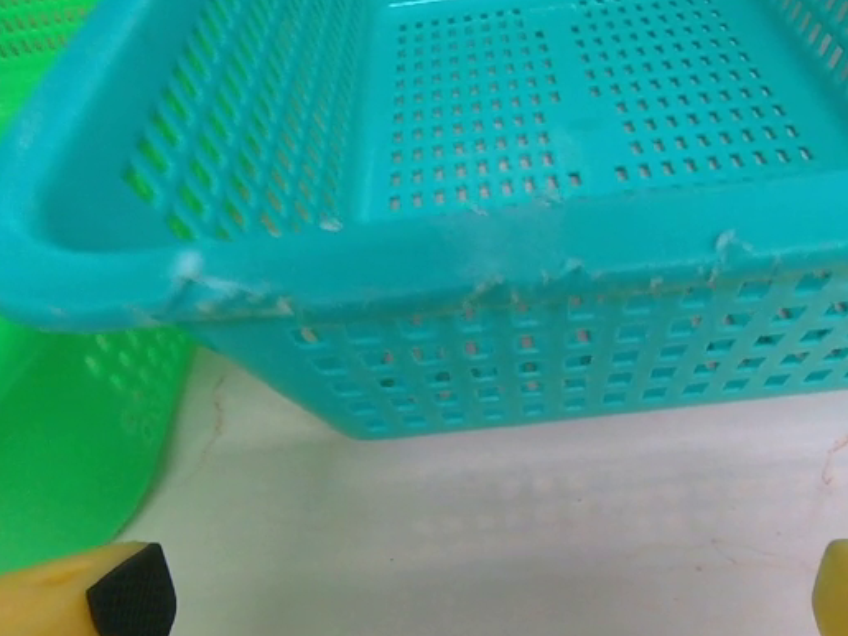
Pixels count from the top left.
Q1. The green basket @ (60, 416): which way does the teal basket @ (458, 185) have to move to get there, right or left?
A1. Left.

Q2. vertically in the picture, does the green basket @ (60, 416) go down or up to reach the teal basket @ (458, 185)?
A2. Up.

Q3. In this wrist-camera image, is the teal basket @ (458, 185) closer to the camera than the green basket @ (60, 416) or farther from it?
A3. Farther.

